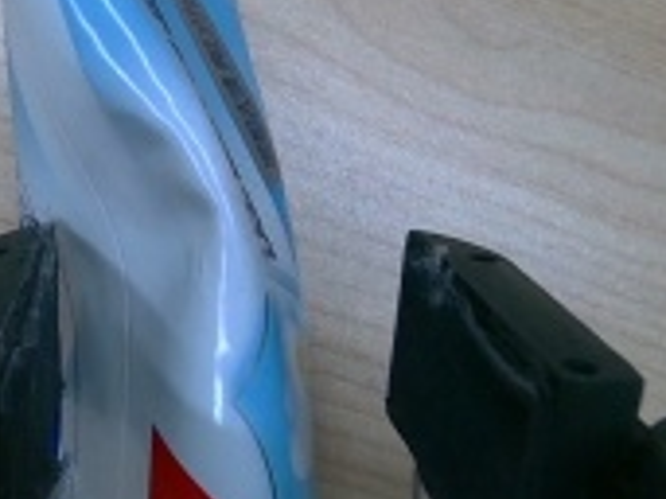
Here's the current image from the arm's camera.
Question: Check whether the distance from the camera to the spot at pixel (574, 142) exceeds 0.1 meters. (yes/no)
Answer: yes

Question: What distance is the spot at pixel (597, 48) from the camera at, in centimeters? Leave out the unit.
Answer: 14.8

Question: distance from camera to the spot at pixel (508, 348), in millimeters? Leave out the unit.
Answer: 82

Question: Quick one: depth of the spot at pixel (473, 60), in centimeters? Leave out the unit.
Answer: 14.3

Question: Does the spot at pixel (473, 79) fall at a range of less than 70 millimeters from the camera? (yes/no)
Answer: no

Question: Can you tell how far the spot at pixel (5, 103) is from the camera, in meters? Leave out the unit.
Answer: 0.123

